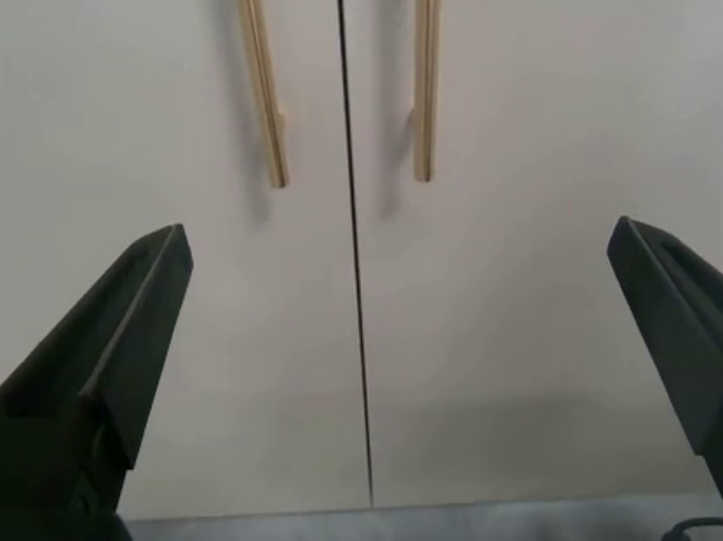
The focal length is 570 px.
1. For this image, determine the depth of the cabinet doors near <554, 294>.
I'd say 39.8 centimeters.
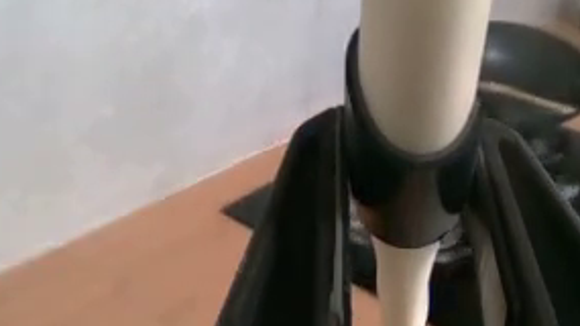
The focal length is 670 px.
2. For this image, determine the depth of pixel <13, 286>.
I'd say 70.4 centimeters.
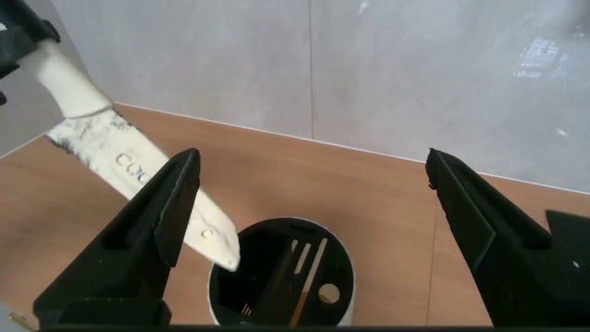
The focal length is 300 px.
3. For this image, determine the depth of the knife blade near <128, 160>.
I'd say 20.0 centimeters.
